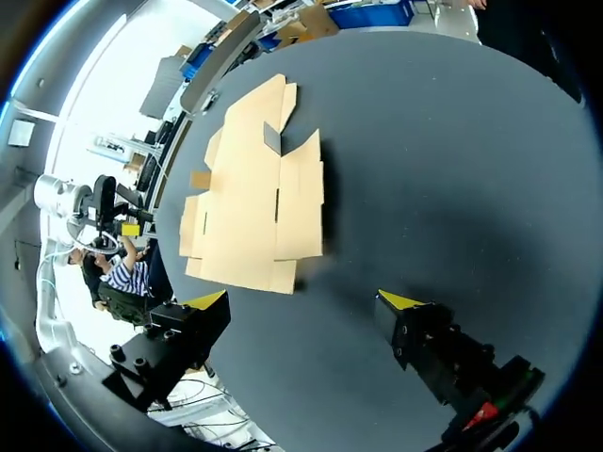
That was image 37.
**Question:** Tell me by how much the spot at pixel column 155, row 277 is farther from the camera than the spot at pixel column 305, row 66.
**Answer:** About 0.984 meters.

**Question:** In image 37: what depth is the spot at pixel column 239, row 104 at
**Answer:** About 0.388 meters.

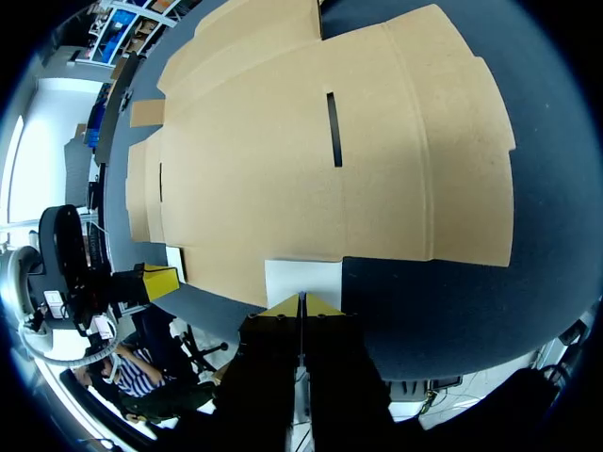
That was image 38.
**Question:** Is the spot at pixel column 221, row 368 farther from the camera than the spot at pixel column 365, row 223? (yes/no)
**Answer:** Yes.

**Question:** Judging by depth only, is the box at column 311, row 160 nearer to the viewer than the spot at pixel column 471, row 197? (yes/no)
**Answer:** No.

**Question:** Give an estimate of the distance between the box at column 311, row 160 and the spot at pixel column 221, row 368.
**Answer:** About 1.191 meters.

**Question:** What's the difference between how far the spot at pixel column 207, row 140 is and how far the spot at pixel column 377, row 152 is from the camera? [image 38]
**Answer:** About 0.052 meters.

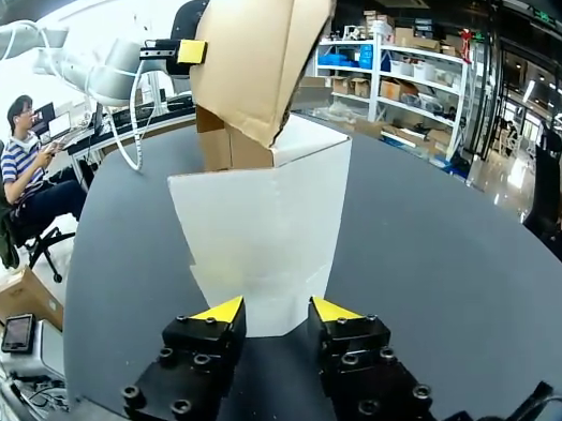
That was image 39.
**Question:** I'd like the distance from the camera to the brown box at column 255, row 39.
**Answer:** About 0.077 meters.

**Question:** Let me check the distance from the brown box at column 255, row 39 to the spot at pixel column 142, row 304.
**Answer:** About 0.212 meters.

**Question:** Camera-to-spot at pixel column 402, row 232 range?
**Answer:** About 0.246 meters.

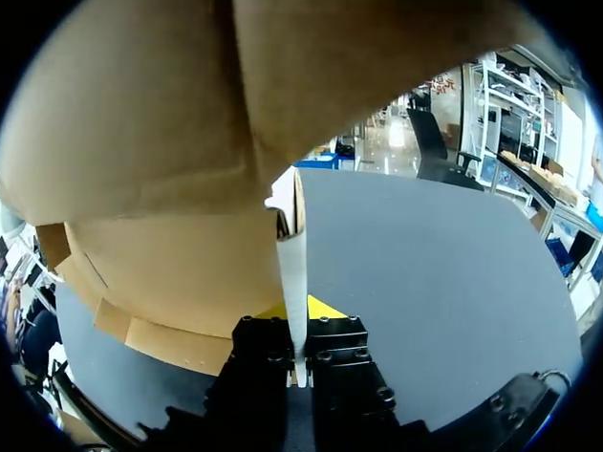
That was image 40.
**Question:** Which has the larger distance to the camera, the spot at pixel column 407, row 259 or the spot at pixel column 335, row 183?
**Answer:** The spot at pixel column 335, row 183.

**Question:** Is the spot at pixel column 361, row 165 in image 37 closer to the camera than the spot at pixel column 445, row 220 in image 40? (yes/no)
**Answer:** Yes.

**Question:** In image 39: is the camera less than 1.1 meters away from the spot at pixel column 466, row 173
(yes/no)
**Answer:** No.

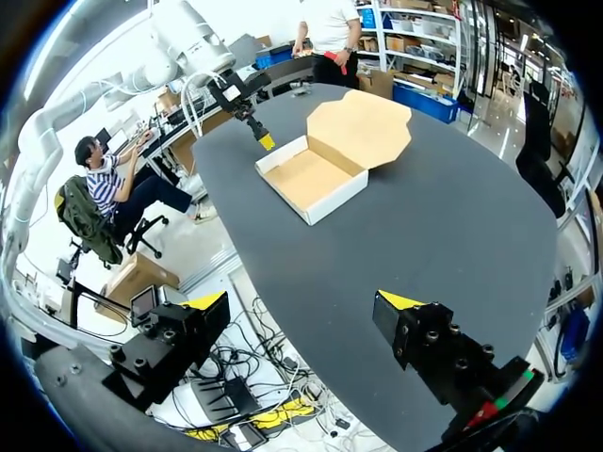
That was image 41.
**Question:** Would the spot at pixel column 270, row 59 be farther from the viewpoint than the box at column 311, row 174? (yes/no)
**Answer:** Yes.

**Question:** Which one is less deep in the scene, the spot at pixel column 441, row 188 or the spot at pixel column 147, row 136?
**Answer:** The spot at pixel column 441, row 188.

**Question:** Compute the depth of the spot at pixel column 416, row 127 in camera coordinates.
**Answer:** About 0.455 meters.

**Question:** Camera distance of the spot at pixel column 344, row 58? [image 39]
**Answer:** About 2.651 meters.

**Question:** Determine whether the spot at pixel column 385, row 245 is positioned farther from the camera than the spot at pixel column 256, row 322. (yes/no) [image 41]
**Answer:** No.

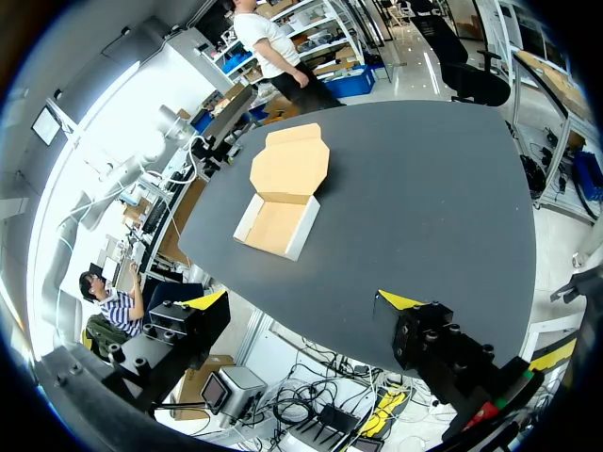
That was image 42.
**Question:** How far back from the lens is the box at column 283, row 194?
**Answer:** About 0.486 meters.

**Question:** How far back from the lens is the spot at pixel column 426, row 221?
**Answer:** About 0.308 meters.

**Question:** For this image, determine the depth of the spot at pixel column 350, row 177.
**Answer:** About 0.445 meters.

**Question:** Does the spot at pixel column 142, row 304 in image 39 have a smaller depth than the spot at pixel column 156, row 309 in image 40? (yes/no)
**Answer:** No.

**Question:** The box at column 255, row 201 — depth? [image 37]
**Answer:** About 0.276 meters.

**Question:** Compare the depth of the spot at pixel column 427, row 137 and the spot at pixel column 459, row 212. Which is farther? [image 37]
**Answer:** The spot at pixel column 427, row 137.

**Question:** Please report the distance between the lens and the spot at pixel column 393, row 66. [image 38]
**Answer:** About 0.077 meters.

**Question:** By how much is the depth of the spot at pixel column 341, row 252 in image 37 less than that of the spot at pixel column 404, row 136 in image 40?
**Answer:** 3.502 meters.

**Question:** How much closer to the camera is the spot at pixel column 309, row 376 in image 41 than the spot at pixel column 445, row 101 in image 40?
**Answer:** 1.106 meters.

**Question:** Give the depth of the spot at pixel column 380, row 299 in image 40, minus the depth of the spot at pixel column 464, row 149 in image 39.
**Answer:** -1.641 meters.

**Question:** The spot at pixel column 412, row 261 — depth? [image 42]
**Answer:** About 0.292 meters.

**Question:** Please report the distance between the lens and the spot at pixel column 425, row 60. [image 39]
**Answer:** About 1.798 meters.

